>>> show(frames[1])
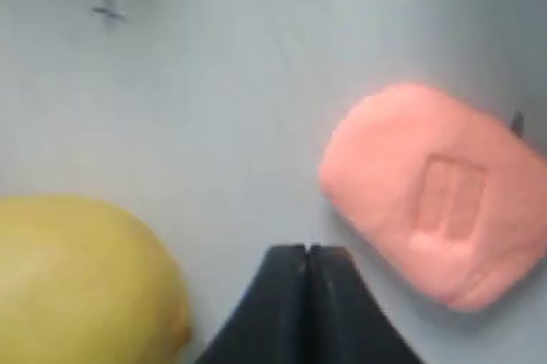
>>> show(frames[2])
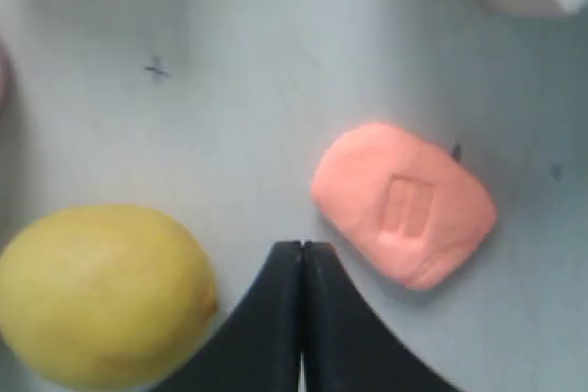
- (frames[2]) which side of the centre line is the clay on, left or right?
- Right
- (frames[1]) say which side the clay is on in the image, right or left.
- Right
